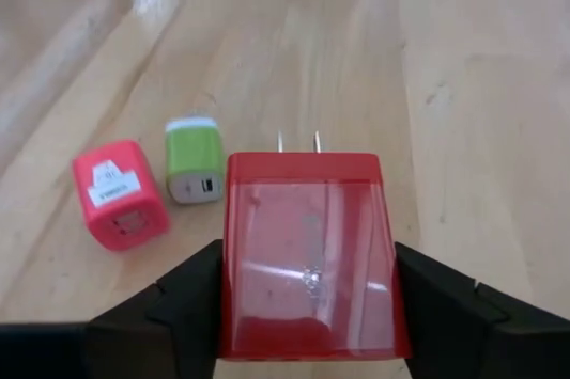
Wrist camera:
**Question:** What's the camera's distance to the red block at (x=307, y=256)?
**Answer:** 8.2 centimetres.

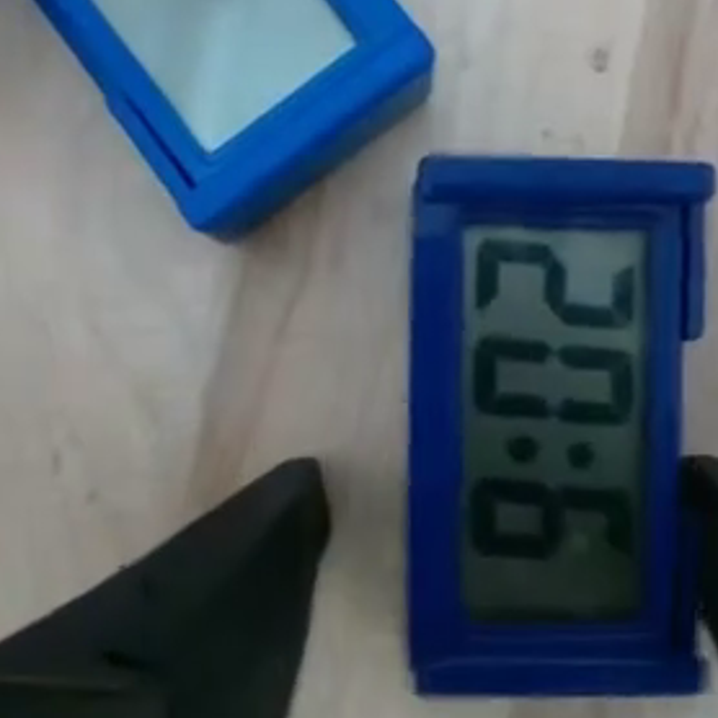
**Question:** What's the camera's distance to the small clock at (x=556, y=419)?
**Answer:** 8.8 centimetres.

